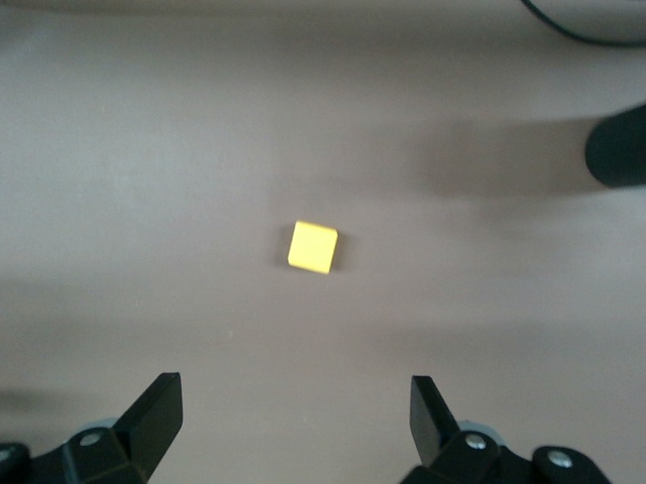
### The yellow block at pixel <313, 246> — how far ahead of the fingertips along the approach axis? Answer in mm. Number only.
299

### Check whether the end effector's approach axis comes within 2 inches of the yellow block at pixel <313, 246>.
yes

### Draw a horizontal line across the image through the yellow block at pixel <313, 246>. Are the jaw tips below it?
yes

